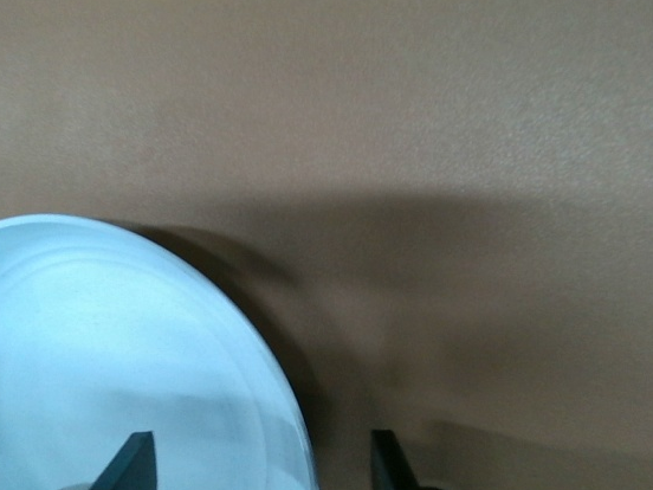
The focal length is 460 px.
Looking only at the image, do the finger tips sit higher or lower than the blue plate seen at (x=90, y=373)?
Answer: lower
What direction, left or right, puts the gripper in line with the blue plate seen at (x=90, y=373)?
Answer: left
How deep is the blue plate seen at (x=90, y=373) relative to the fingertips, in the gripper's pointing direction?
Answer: 3.9 cm
